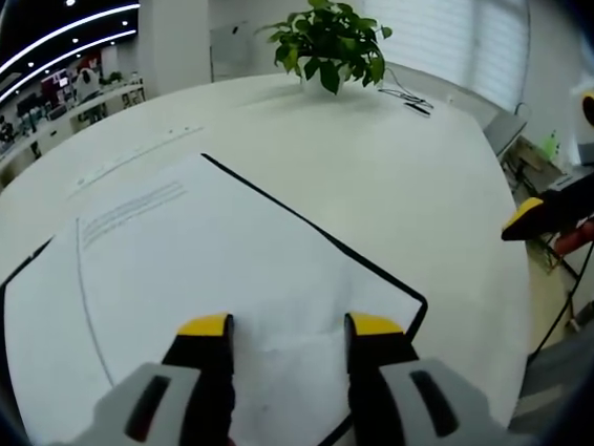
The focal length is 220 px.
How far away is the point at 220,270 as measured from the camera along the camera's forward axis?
14.5cm

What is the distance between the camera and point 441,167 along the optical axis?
0.312 metres

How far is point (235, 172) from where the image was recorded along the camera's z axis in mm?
252

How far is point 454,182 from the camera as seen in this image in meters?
0.281

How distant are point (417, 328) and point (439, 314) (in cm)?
2.6

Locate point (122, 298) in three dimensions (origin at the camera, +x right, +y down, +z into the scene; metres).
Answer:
(-0.125, 0.057, 0.116)

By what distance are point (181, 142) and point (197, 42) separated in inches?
105.93

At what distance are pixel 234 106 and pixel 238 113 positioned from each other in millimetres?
73

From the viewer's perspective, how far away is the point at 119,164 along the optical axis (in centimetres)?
27.0

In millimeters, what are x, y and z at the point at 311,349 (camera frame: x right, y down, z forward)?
(9, 71, 110)

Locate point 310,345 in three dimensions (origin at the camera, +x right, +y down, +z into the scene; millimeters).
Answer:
(8, 70, 112)

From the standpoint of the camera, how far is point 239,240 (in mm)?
166

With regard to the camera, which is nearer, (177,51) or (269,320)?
(269,320)

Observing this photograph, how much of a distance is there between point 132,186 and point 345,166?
0.277 m

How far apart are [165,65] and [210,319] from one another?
2788 millimetres

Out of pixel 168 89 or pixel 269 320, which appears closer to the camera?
pixel 269 320

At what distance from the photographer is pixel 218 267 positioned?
5.77 inches

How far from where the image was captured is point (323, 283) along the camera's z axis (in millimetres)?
142

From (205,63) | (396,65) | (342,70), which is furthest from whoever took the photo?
(205,63)

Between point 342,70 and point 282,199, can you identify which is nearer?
point 282,199

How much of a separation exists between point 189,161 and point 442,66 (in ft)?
7.331

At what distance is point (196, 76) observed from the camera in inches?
82.85

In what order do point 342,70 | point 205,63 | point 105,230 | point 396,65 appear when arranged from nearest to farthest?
point 105,230 → point 342,70 → point 396,65 → point 205,63
